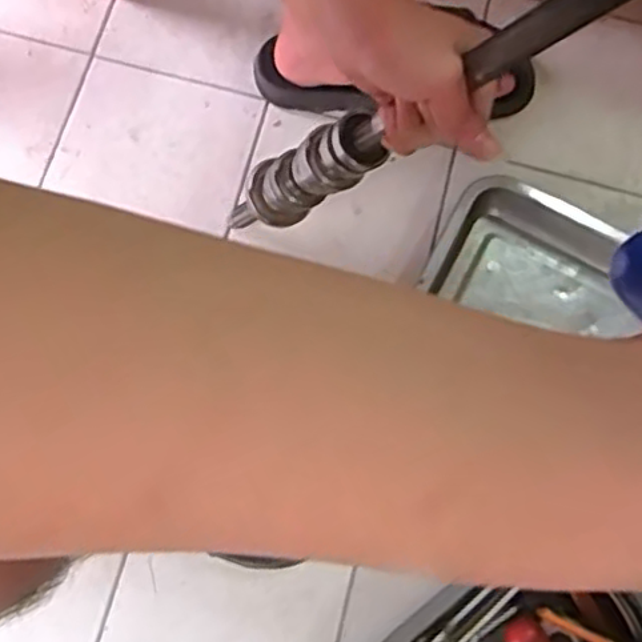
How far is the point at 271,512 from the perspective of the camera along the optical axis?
0.514 feet

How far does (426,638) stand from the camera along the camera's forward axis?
68.0 centimetres

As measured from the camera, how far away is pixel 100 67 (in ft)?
2.69

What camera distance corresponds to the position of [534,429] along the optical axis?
0.17 meters

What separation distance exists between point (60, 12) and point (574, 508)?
84.2 centimetres

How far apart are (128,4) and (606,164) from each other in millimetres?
541

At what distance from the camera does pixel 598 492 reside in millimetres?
160

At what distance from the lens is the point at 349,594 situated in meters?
0.73

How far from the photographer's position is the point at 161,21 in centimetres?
82.7

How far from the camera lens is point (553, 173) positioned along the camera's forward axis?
0.83 meters

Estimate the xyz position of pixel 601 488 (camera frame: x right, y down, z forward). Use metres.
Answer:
(0.052, 0.031, 0.160)

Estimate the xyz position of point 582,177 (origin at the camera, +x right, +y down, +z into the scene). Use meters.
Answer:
(0.266, -0.151, 0.831)

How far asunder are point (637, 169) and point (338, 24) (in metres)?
0.51

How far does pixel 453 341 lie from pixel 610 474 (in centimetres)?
3.9

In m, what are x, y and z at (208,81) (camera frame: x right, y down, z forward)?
(-0.123, -0.262, 0.820)

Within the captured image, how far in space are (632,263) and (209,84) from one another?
2.169 feet

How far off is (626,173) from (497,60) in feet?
1.54

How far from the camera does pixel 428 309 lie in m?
0.18
